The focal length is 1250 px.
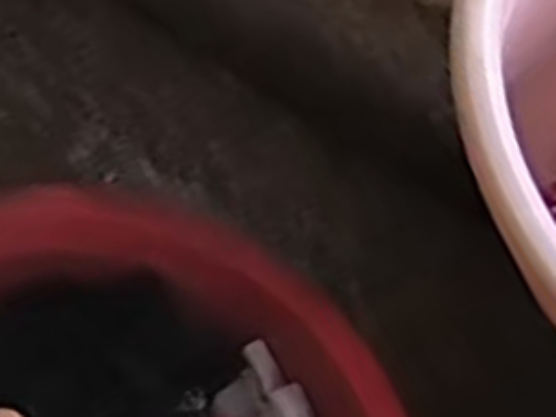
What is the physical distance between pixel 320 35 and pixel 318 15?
18 mm

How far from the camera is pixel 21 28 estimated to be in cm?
83.9

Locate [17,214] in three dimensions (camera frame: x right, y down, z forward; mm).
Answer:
(-145, 3, 685)

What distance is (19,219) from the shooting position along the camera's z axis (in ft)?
2.25

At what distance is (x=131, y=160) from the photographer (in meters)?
0.82

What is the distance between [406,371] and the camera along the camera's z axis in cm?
79.9

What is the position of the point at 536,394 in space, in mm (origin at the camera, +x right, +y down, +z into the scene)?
(156, 112, 773)

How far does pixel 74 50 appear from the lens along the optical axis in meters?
0.84

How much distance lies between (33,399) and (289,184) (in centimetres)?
22.8

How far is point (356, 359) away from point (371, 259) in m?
0.16

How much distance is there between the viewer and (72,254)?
68.5 centimetres

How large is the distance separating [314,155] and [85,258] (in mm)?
189

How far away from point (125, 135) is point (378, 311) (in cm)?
20.2

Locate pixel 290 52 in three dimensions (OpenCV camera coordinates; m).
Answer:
(0.008, -0.098, 0.779)

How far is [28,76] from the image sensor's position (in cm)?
82.9

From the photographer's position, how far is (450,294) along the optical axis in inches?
30.96

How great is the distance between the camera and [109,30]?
83.9 cm
